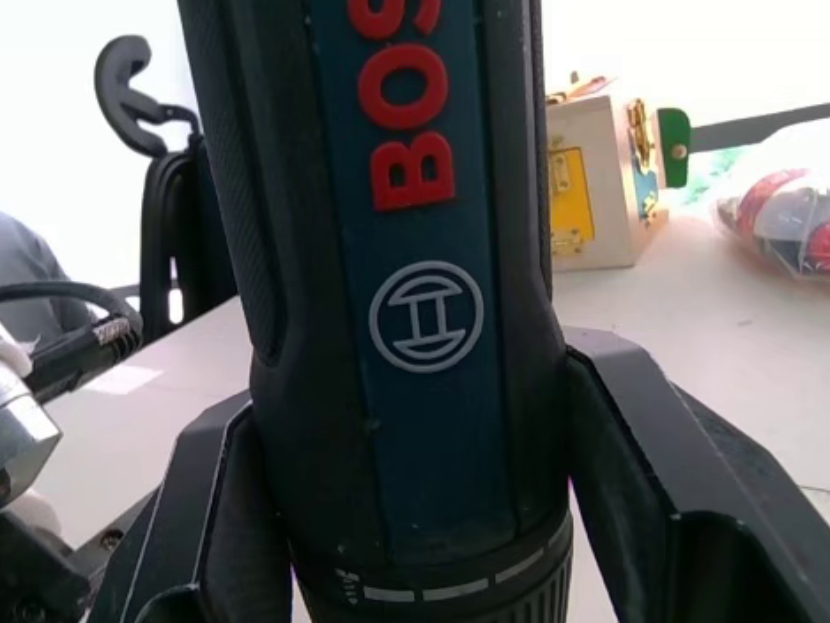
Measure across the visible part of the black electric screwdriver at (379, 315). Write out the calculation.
True size ≈ 3.2 cm
Opposite edges: (248, 325), (548, 303)
Apparent size = √((548 - 248)² + (325 - 303)²) = 301 px
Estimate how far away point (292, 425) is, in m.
0.076
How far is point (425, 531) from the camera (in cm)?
7.8
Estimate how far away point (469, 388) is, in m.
0.071
